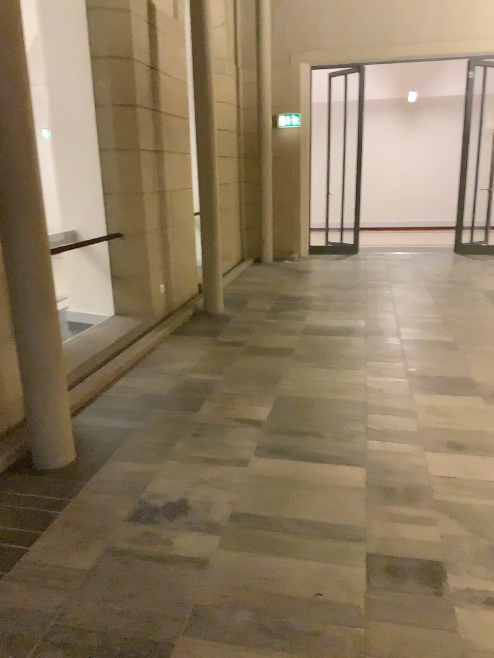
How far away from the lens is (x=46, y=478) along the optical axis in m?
2.80

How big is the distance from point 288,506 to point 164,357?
2251 mm

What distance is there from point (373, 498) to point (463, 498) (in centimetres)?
41

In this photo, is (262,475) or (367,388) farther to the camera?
(367,388)

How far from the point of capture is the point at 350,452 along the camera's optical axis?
3.00m

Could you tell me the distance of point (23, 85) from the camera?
2.49 metres

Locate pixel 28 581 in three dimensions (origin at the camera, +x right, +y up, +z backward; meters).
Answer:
(-0.82, -0.98, -2.08)

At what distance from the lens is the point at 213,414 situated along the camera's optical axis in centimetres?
349

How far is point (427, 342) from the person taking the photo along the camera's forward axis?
4.80 m

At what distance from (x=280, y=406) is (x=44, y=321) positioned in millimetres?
1596

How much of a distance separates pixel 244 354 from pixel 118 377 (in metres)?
1.05

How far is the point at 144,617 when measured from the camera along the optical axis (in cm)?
190

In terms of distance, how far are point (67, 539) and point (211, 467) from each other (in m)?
0.81

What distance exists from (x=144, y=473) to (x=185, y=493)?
301 mm

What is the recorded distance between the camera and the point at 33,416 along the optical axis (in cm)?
289

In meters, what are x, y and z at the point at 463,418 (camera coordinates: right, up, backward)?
(1.33, -0.60, -3.37)

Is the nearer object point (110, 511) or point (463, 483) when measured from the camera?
point (110, 511)

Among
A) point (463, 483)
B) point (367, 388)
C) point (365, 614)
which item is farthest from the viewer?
point (367, 388)

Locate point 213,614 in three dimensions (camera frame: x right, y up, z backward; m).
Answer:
(-0.11, -1.02, -1.91)

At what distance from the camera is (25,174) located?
8.45 feet

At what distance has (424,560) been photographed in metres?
2.15

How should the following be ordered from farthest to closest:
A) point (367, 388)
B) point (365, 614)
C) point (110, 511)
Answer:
point (367, 388)
point (110, 511)
point (365, 614)

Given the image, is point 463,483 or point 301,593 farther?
point 463,483
